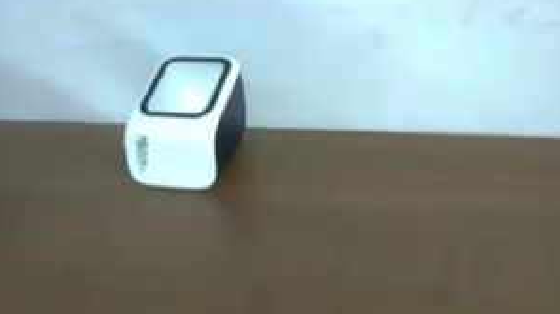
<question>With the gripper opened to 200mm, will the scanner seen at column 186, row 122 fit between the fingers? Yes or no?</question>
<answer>yes</answer>
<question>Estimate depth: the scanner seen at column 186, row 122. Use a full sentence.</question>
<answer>The depth of the scanner seen at column 186, row 122 is 556mm.</answer>
